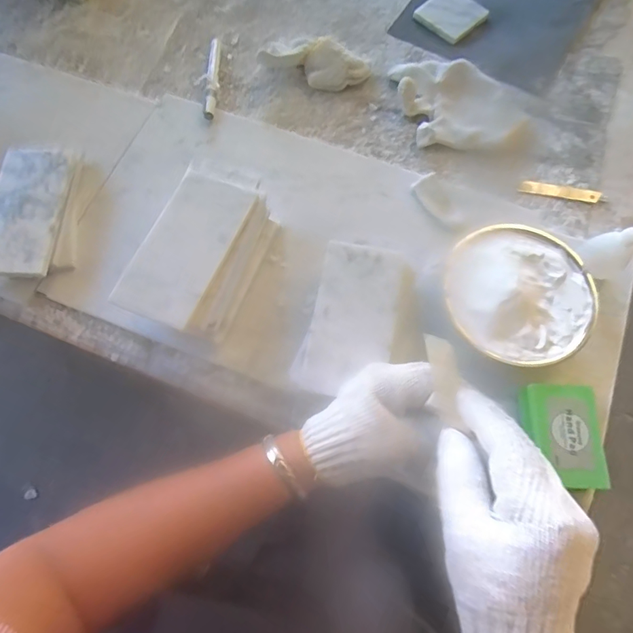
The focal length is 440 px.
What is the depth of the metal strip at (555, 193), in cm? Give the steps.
Endpoints: (519, 185), (601, 198)
Real size ≈ 9.9 cm
Size in pixels = √((601 − 519)² + (198 − 185)²) = 83 px
Depth = focal length × real size ÷ size in pixels = 440 × 9.9 ÷ 83 = 52.5 cm
